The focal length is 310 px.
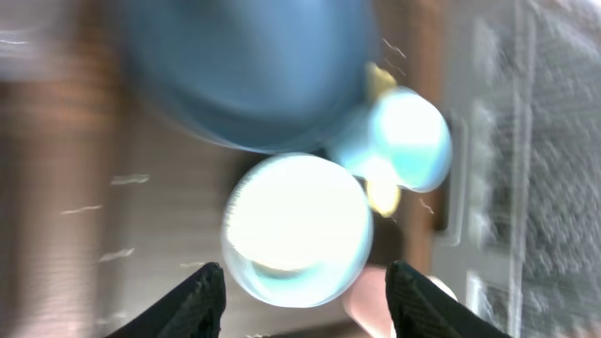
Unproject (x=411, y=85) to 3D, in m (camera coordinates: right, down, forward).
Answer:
(0.134, -0.103, 0.374)

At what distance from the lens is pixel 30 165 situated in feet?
0.661

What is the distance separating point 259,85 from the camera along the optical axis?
27.6 centimetres

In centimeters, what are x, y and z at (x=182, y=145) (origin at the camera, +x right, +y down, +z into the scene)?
(-9.7, -1.9, 24.6)

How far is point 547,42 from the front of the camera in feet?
1.477

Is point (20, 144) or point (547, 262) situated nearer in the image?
point (20, 144)

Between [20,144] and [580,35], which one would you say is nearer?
[20,144]

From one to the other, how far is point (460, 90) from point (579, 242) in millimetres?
383

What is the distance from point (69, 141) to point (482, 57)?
42.3 cm

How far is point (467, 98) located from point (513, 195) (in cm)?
12.9

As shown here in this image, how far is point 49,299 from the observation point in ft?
0.675

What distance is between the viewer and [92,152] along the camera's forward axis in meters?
0.217

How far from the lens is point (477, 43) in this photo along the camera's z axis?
1.215ft

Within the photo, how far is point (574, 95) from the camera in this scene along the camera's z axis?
0.490 meters

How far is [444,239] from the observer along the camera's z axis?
37.3 centimetres

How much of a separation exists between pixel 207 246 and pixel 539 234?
51.0 cm

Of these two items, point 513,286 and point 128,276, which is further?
point 513,286

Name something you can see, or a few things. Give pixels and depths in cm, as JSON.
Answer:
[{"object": "pale bowl", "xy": [296, 230], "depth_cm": 28.3}, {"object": "light blue cup", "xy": [408, 141], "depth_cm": 27.2}]
